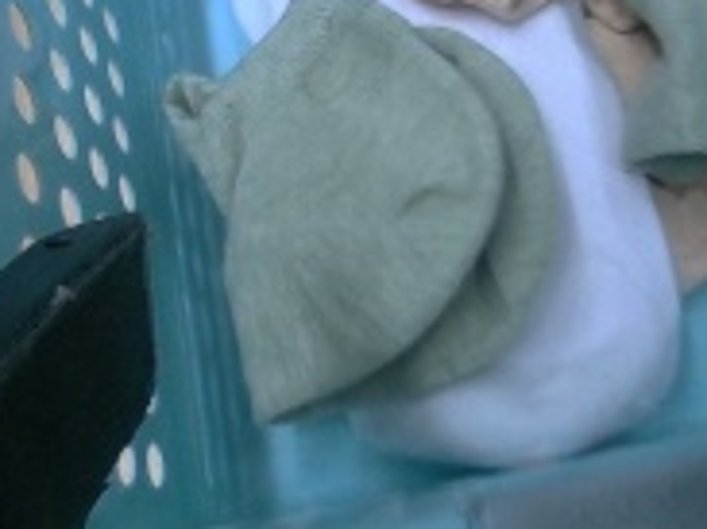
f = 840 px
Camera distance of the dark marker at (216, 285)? not in view
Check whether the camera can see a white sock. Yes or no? yes
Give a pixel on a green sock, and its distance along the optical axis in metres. (368, 202), 0.164 meters
